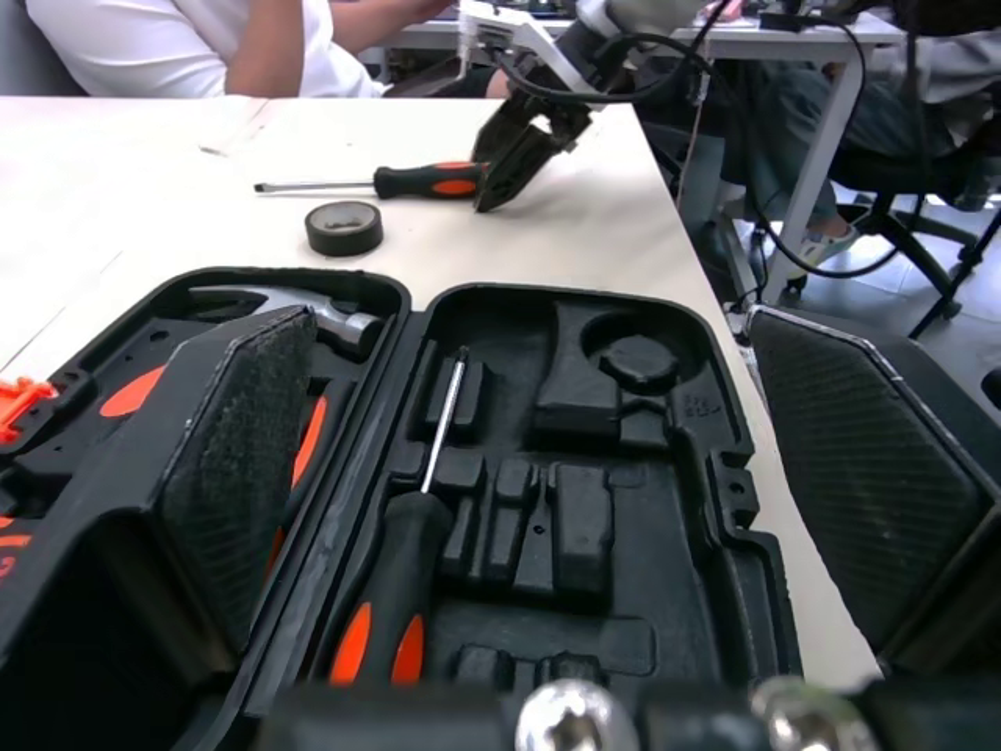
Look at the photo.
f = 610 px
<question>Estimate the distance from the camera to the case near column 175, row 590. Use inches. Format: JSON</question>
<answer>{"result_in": 2.3}</answer>
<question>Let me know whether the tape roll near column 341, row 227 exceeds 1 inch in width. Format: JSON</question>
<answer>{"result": true}</answer>
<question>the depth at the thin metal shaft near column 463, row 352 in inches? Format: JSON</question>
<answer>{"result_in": 11.2}</answer>
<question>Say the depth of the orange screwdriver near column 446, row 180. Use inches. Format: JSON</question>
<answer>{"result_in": 17.6}</answer>
